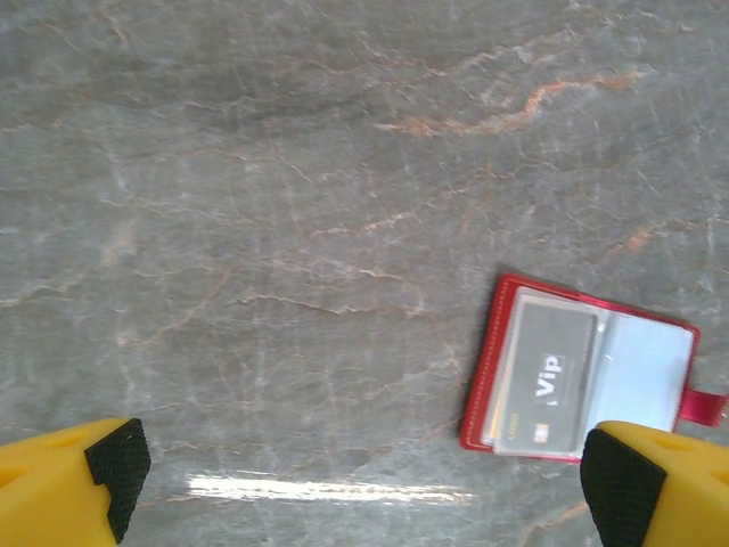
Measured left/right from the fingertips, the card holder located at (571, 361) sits 125 mm to the right.
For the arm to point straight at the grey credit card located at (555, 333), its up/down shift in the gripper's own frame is 75 mm down.
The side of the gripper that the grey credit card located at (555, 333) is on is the right.
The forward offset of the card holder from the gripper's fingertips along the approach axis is 152 mm.
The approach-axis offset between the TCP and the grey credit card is 157 mm.
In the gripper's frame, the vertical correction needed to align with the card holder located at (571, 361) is 93 mm down.
